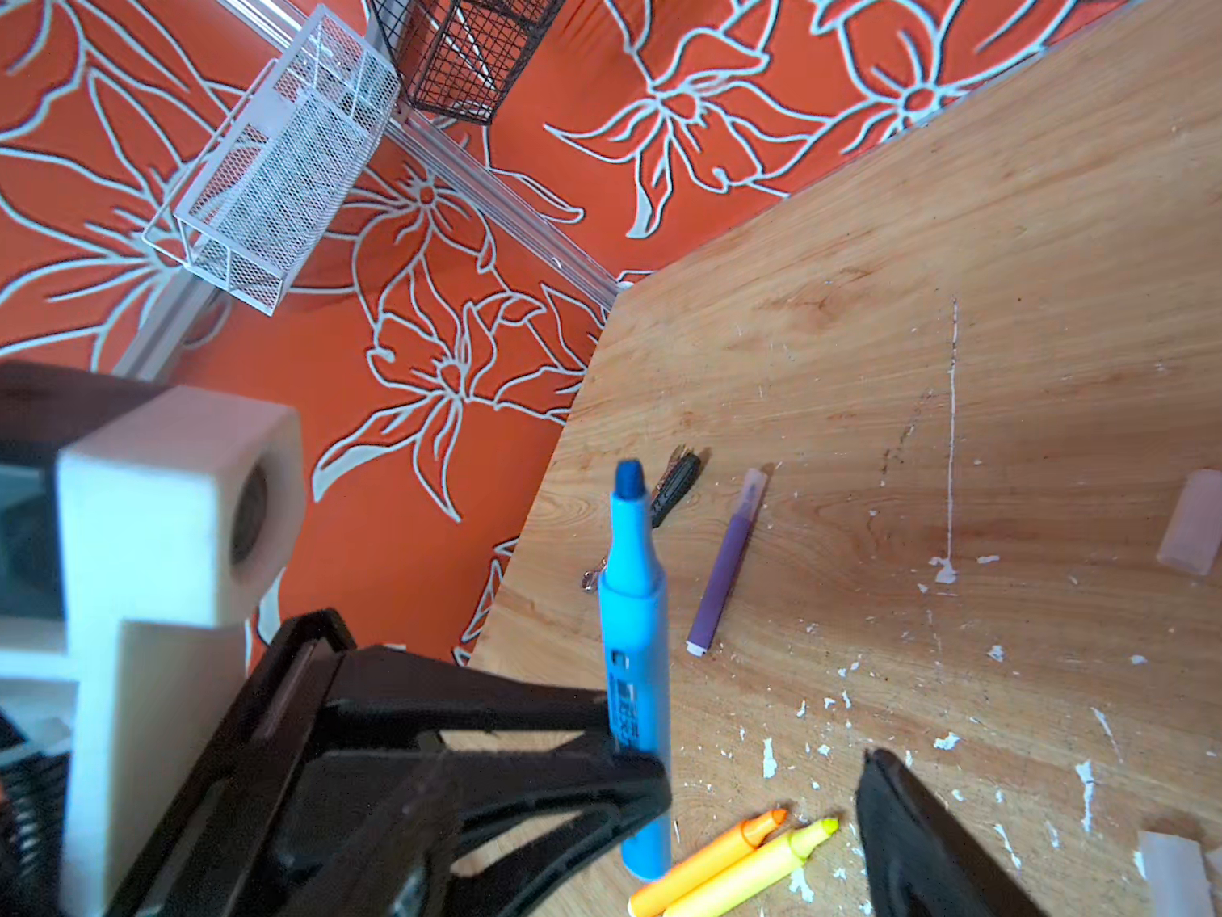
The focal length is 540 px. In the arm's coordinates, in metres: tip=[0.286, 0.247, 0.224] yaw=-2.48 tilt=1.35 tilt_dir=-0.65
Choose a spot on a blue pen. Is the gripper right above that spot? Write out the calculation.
Blue pen: pixel (631, 587)
Going straight down, the gripper lands at: (1087, 898)
Gap right in the image: about 0.002 m
Gap up in the image: about 0.032 m
Image right, in the arm's axes = (cos(yaw), sin(yaw)) = (cos(-2.48), sin(-2.48)) = (-0.789, -0.614)
Image up, in the arm's axes = (-sin(yaw), cos(yaw)) = (0.614, -0.789)
Move = gap right * image right + gap up * image up = 0.002 * (-0.789, -0.614) + 0.032 * (0.614, -0.789) = (0.018, -0.026) m
Goal = tip + move = (0.286, 0.247) + (0.018, -0.026) = (0.304, 0.221) m
Distance to move = sqrt(0.018^2 + (-0.026)^2) = 0.032 m
Lined up (within 0.02 m)? 0.032 >= 0.02, so no
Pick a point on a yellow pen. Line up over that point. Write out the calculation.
Yellow pen: pixel (777, 860)
Going straight down, the gripper lands at: (1087, 898)
Gap right in the image: about -0.127 m
Gap up in the image: about 0.026 m
Image right, in the arm's axes = (cos(yaw), sin(yaw)) = (cos(-2.48), sin(-2.48)) = (-0.789, -0.614)
Image up, in the arm's axes = (-sin(yaw), cos(yaw)) = (0.614, -0.789)
Move = gap right * image right + gap up * image up = -0.127 * (-0.789, -0.614) + 0.026 * (0.614, -0.789) = (0.116, 0.057) m
Goal = tip + move = (0.286, 0.247) + (0.116, 0.057) = (0.402, 0.304) m
Distance to move = sqrt(0.116^2 + 0.057^2) = 0.129 m
Lined up before the move (within 0.02 m)? 0.129 >= 0.02, so no
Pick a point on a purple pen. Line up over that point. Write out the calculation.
Purple pen: pixel (739, 530)
Going straight down, the gripper lands at: (1087, 898)
Gap right in the image: about -0.120 m
Gap up in the image: about 0.217 m
Image right, in the arm's axes = (cos(yaw), sin(yaw)) = (cos(-2.48), sin(-2.48)) = (-0.789, -0.614)
Image up, in the arm's axes = (-sin(yaw), cos(yaw)) = (0.614, -0.789)
Move = gap right * image right + gap up * image up = -0.120 * (-0.789, -0.614) + 0.217 * (0.614, -0.789) = (0.228, -0.098) m
Goal = tip + move = (0.286, 0.247) + (0.228, -0.098) = (0.514, 0.149) m
Distance to move = sqrt(0.228^2 + (-0.098)^2) = 0.248 m
Lined up before the move (within 0.02 m)? 0.248 >= 0.02, so no
